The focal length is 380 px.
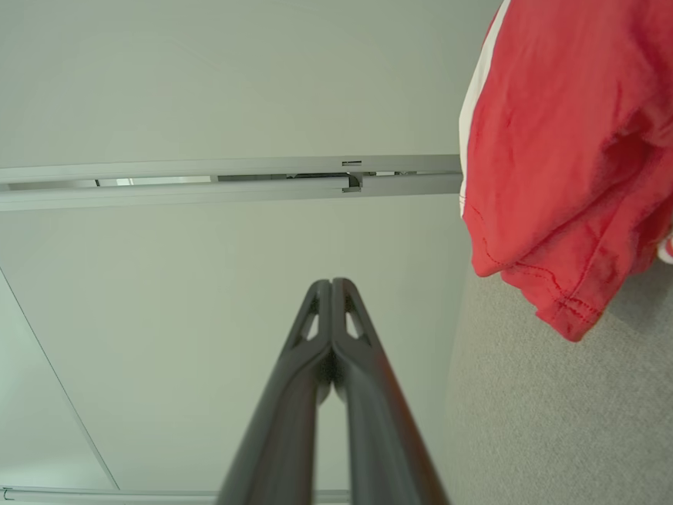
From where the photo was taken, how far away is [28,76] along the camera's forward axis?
0.395 meters

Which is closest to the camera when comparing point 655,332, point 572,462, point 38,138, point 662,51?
point 662,51

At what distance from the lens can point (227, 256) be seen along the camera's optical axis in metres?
0.502

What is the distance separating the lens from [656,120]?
10.7cm

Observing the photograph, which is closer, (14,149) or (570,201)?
(570,201)

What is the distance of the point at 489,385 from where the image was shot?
30.0cm

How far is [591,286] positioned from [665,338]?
0.030 meters

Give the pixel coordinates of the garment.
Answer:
[620, 129]

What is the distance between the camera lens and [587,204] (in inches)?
5.25

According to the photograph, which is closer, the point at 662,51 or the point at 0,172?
the point at 662,51

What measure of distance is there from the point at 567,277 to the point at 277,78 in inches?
14.68

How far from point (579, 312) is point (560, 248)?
0.027 metres

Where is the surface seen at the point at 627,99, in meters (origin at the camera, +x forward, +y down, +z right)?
(0.109, -0.043, 0.082)

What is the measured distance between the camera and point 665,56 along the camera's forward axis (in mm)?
104

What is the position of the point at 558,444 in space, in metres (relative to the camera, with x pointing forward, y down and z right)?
(0.215, 0.108, 0.125)

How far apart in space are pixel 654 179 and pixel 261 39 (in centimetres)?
40.9

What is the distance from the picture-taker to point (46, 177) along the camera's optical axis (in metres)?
0.432

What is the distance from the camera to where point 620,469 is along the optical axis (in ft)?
0.552
